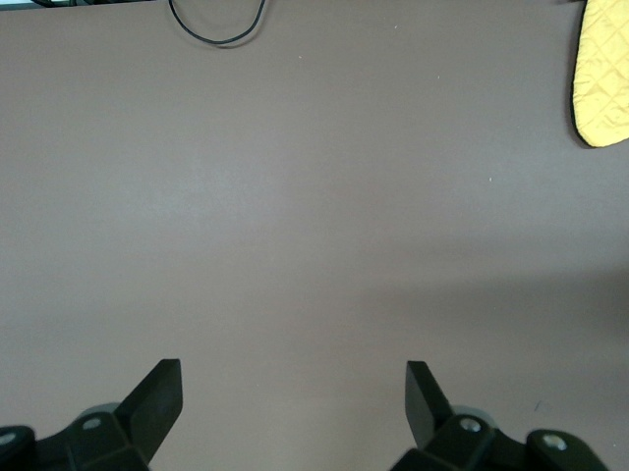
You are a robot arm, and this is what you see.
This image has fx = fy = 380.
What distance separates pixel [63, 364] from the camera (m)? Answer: Approx. 0.641 m
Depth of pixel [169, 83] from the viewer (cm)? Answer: Approx. 60.7 cm
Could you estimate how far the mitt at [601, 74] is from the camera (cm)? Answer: Approx. 56.9 cm
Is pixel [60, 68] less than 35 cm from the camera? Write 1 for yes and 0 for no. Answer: 0
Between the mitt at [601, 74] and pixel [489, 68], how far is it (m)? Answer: Approx. 0.162 m
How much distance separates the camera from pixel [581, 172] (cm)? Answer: Approx. 59.2 cm
